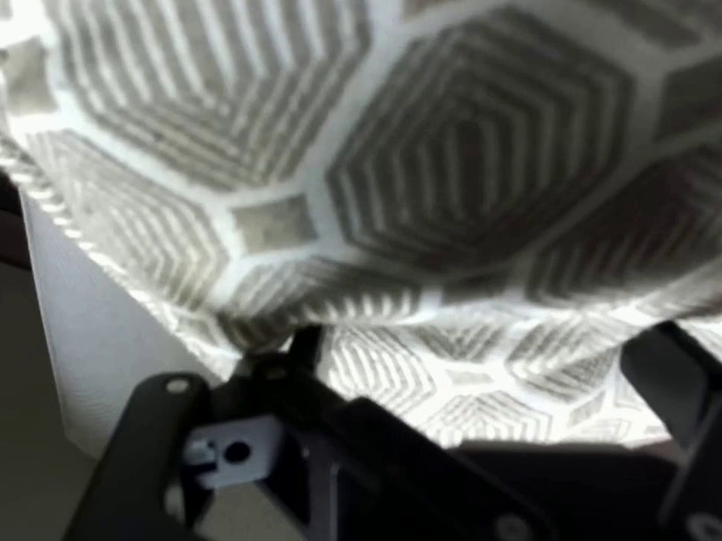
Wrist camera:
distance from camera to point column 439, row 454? From where the picture was taken, point column 439, row 454 is about 0.084 m away.
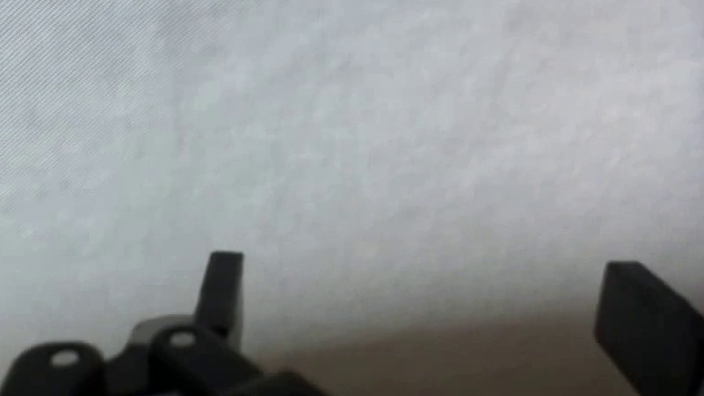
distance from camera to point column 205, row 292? From where the picture was taken, point column 205, row 292 is about 0.132 m away.
